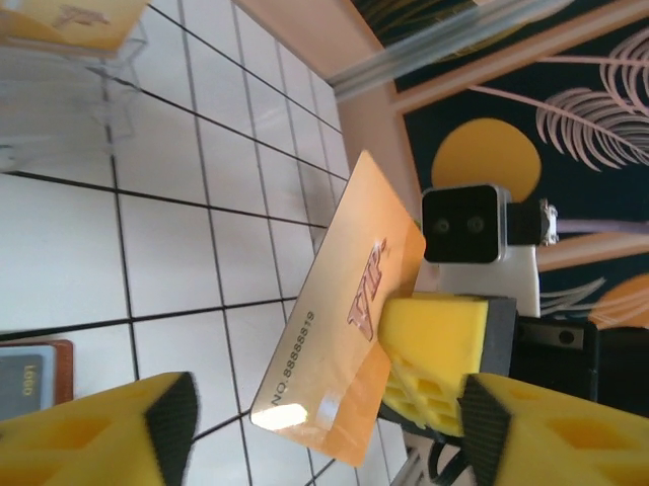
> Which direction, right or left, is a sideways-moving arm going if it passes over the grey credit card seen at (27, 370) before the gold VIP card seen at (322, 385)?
right
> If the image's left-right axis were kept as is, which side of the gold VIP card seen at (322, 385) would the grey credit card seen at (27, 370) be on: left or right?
left
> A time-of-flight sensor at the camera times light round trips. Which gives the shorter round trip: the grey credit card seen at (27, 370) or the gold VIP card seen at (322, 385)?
the gold VIP card
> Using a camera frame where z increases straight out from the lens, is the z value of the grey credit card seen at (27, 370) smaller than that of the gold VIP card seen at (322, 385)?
no
